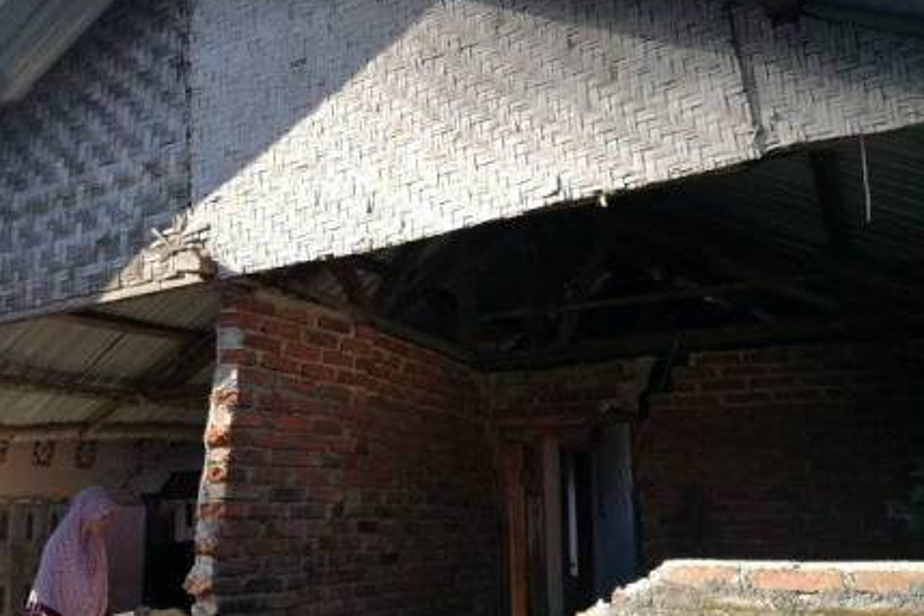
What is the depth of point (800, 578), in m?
2.63
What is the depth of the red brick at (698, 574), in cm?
278.5
